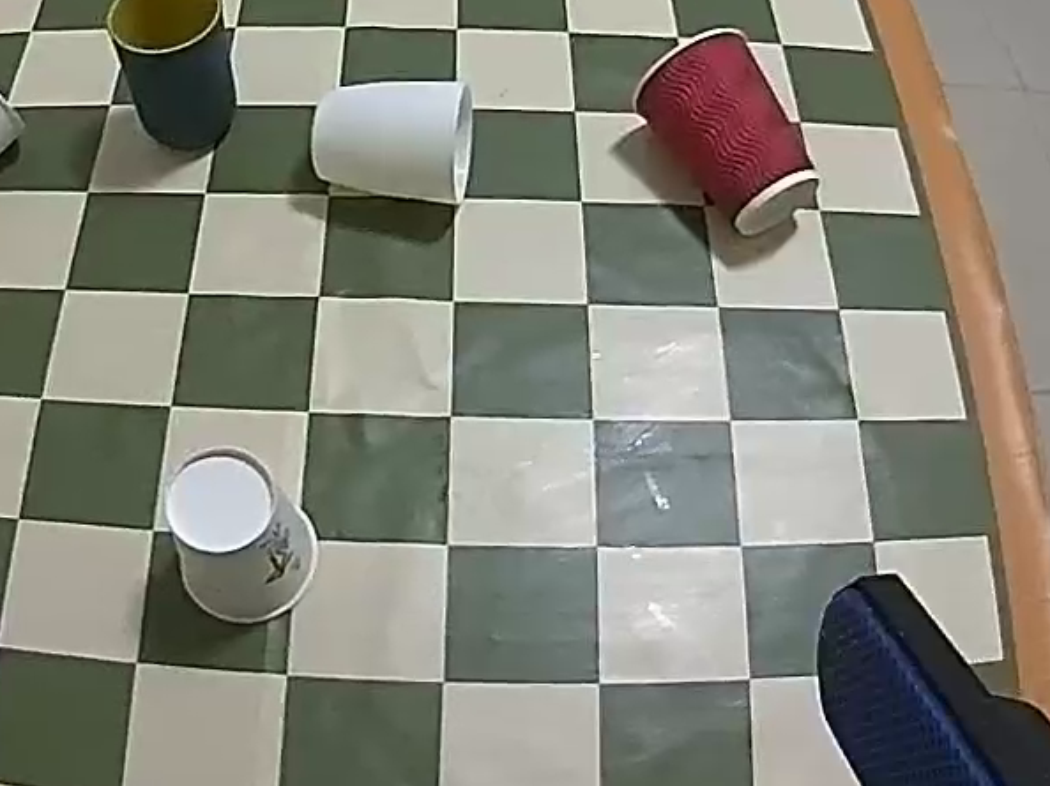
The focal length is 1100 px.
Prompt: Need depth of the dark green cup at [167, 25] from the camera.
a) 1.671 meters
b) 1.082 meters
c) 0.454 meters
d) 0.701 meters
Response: d

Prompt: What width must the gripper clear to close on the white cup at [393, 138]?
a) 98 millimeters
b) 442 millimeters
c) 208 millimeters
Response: a

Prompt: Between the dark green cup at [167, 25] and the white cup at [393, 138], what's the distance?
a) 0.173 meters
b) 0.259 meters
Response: a

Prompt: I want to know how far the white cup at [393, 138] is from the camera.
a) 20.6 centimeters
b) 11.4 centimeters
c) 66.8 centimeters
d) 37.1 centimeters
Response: c

